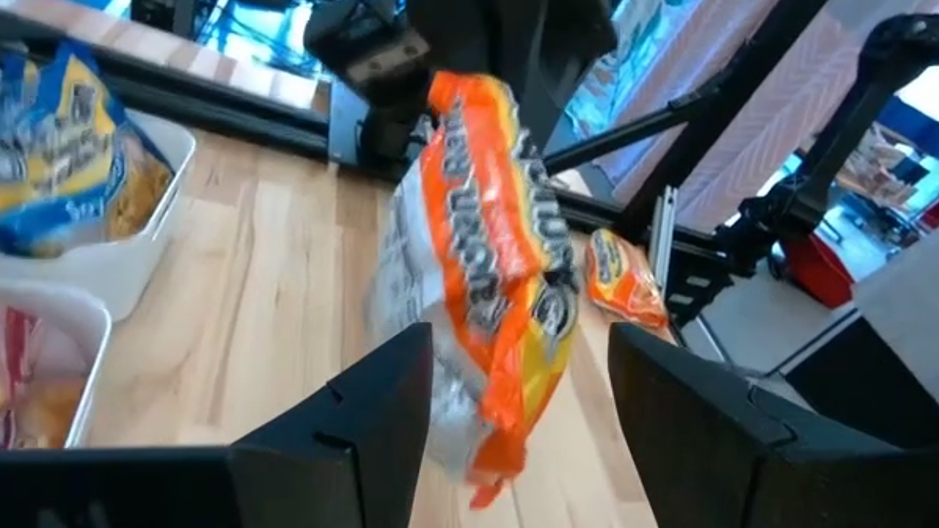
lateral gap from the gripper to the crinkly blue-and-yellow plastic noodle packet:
left 249 mm
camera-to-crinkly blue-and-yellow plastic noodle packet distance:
295 mm
